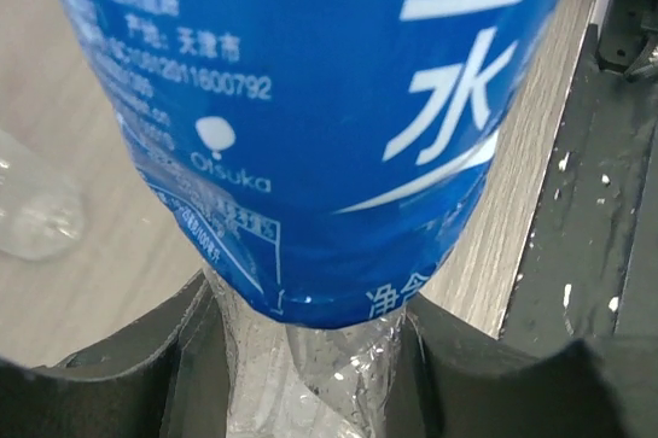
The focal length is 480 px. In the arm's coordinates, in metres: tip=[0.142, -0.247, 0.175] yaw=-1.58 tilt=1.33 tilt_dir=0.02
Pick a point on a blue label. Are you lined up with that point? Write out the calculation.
Blue label: pixel (309, 80)
Going straight down, the gripper lands at: (332, 356)
Gap right in the picture ~ 0.012 m, after correcting for the viewing angle (in raw pixels, the point is left of the landing spot)
Gap up in the picture ~ -0.015 m, after correcting for the viewing angle (in raw pixels, the point is above the landing spot)
Picture right, in the arm's axes = (cos(yaw), sin(yaw)) = (cos(-1.58), sin(-1.58)) = (-0.009, -1.000)
Picture up, in the arm's axes = (-sin(yaw), cos(yaw)) = (1.000, -0.009)
Move = gap right * picture right + gap up * picture up = 0.012 * (-0.009, -1.000) + (-0.015) * (1.000, -0.009) = (-0.015, -0.012) m
Target = tip + move = (0.142, -0.247) + (-0.015, -0.012) = (0.127, -0.259) m
Length of the move = sqrt((-0.015)**2 + (-0.012)**2) = 0.019 m
Lined up (within 0.02 m)? 0.019 < 0.02, so yes
